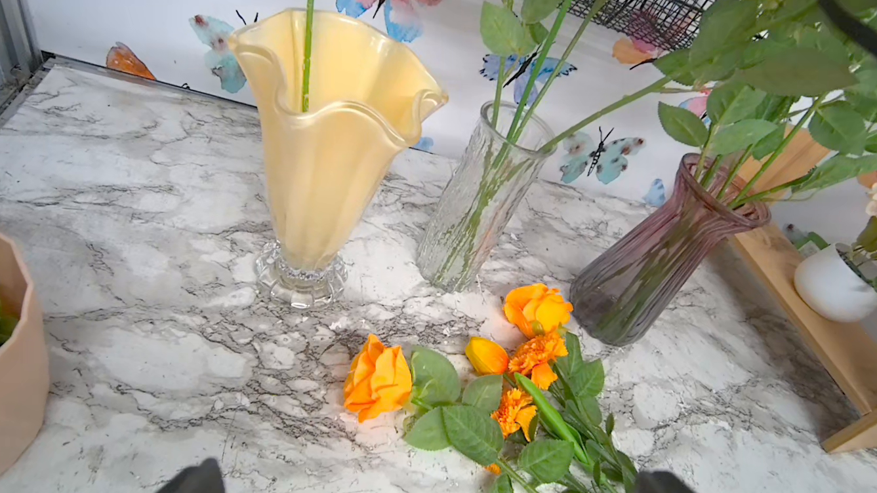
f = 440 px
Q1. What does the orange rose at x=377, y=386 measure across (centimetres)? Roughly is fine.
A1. My estimate is 5 cm.

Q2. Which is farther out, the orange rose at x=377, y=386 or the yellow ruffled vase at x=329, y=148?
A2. The orange rose, by depth.

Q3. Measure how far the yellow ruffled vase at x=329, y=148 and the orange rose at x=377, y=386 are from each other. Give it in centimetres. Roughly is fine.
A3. About 18 cm, straight-line.

